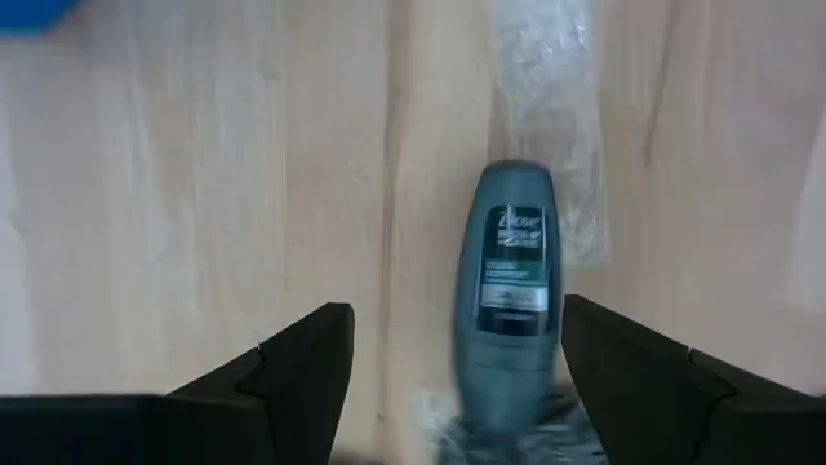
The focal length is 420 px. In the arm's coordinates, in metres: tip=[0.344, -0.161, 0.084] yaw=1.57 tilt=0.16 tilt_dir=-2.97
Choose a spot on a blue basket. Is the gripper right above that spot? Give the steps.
Blue basket: pixel (32, 21)
Where the gripper would land: (444, 244)
Offset right in the picture ≈ -0.178 m
Offset up in the picture ≈ 0.098 m
Picture right, in the arm's axes = (cos(yaw), sin(yaw)) = (cos(1.57), sin(1.57)) = (0.001, 1.000)
Picture up, in the arm's axes = (-sin(yaw), cos(yaw)) = (-1.000, 0.001)
Move = offset right * picture right + offset up * picture up = -0.178 * (0.001, 1.000) + 0.098 * (-1.000, 0.001) = (-0.098, -0.178) m
New position = tip + move = (0.344, -0.161) + (-0.098, -0.178) = (0.246, -0.339) m
Length of the move = sqrt((-0.098)^2 + (-0.178)^2) = 0.203 m
Lined up (within 0.02 m)? 0.203 >= 0.02, so no
